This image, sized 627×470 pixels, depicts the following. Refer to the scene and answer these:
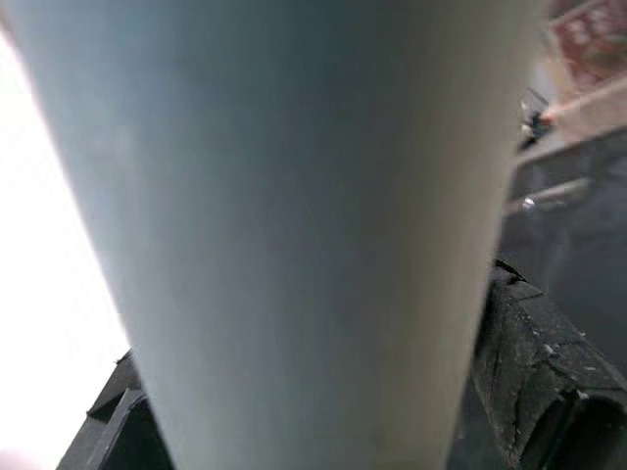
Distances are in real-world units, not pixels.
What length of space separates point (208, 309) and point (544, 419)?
54mm

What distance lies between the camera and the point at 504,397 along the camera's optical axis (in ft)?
0.23

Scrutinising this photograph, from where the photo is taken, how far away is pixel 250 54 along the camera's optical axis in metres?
0.04

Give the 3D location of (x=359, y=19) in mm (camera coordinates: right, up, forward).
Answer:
(4, 19, 36)

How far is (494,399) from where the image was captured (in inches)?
3.02

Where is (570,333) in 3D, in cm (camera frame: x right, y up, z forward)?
(4.3, -1.7, 6.7)

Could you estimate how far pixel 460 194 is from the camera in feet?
0.14

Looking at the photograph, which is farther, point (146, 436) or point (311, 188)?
point (146, 436)

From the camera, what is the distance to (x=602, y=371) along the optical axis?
0.195 feet

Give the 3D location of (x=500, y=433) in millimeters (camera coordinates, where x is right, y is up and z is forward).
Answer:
(35, -38, 75)

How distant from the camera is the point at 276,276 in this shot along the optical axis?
47 millimetres

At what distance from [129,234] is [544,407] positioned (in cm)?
6.5

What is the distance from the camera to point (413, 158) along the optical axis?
39 mm

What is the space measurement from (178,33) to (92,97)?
1.3 cm

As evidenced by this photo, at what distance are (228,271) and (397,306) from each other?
0.82 inches

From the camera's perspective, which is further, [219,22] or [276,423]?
[276,423]

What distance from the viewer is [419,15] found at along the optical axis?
0.122 feet

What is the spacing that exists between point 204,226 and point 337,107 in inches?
0.77

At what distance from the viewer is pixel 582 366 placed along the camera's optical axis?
5.9cm
